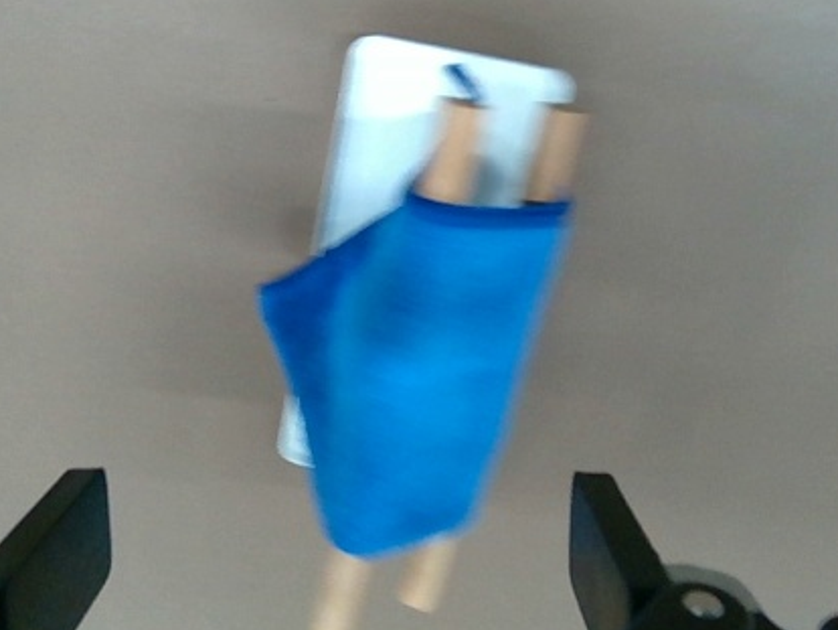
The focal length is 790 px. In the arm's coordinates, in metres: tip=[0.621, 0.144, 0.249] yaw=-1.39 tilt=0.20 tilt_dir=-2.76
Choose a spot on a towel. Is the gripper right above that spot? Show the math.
Towel: pixel (403, 331)
Going straight down, the gripper lands at: (346, 253)
Offset right in the image ~ 0.021 m
Offset up in the image ~ -0.014 m
Image right, in the arm's axes = (cos(yaw), sin(yaw)) = (cos(-1.39), sin(-1.39)) = (0.180, -0.984)
Image up, in the arm's axes = (-sin(yaw), cos(yaw)) = (0.984, 0.180)
Move = offset right * image right + offset up * image up = 0.021 * (0.180, -0.984) + (-0.014) * (0.984, 0.180) = (-0.010, -0.023) m
New position = tip + move = (0.621, 0.144) + (-0.010, -0.023) = (0.611, 0.121) m
Distance to move = sqrt((-0.010)**2 + (-0.023)**2) = 0.025 m
Lined up (within 0.02 m)? 0.025 >= 0.02, so no
